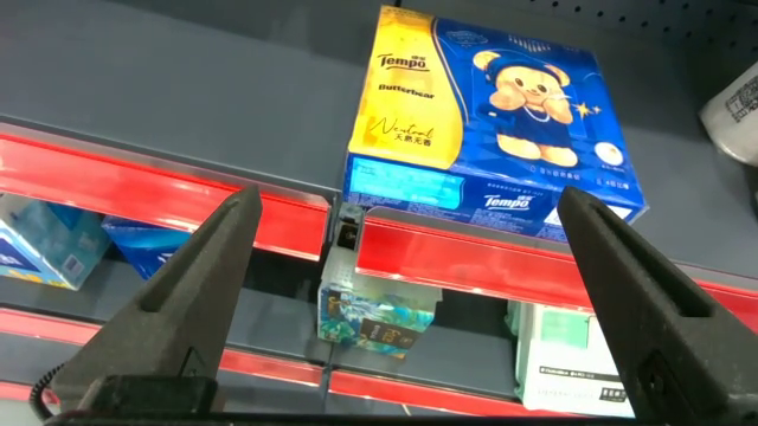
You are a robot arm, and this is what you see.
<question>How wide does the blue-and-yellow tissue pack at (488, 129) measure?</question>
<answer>15.3cm</answer>
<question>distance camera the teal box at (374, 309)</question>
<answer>44.8cm</answer>
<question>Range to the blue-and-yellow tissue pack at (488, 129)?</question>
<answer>21.2cm</answer>
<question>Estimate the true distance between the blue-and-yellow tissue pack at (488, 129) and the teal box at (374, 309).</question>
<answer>29.0cm</answer>
